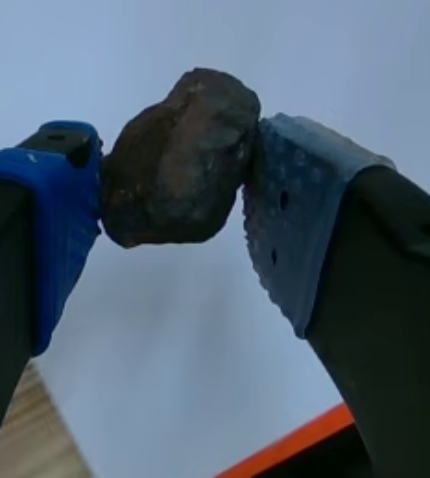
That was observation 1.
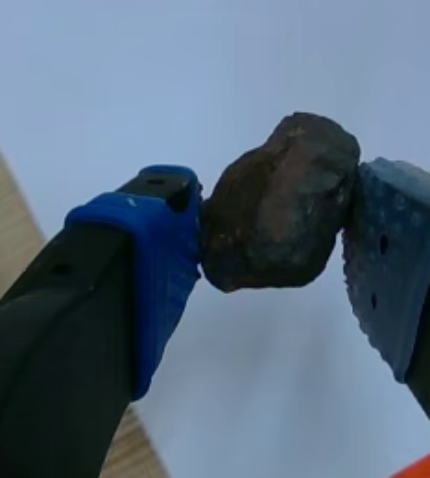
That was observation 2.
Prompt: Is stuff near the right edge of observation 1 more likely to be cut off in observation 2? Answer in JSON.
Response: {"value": "yes"}

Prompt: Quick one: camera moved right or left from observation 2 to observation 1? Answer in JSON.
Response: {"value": "right"}

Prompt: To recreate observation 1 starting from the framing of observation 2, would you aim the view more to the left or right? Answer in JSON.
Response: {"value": "right"}

